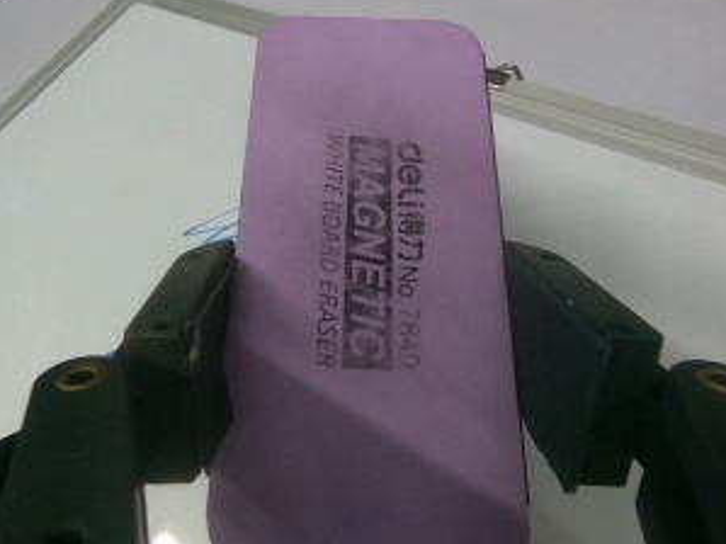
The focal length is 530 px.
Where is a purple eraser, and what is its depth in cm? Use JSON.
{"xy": [372, 457], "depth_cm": 8.1}
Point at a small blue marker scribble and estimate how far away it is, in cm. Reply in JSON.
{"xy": [214, 224], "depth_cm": 22.3}
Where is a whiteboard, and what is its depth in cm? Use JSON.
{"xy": [1, 287], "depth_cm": 24.4}
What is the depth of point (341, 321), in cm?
8.8
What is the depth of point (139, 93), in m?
0.285
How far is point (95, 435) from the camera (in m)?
0.056
